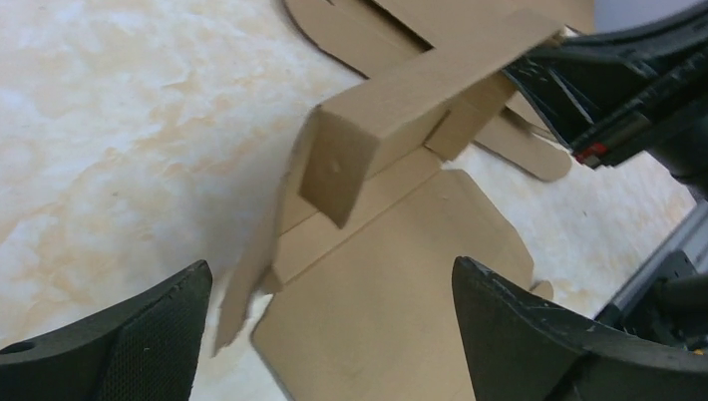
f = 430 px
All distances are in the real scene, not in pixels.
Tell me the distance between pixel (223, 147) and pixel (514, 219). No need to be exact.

0.27 meters

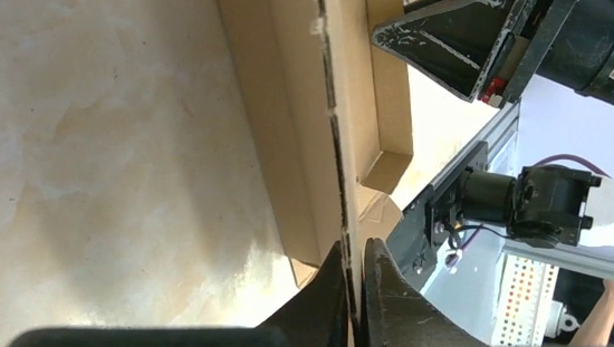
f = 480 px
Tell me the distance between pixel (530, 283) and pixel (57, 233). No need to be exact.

1.00 meters

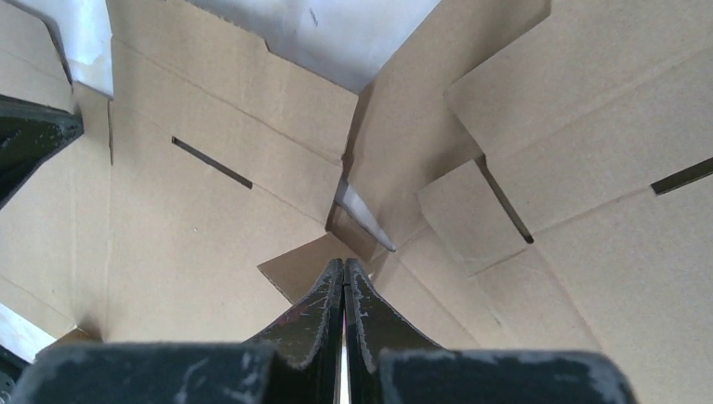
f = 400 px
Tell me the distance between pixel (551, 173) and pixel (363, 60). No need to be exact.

0.08 meters

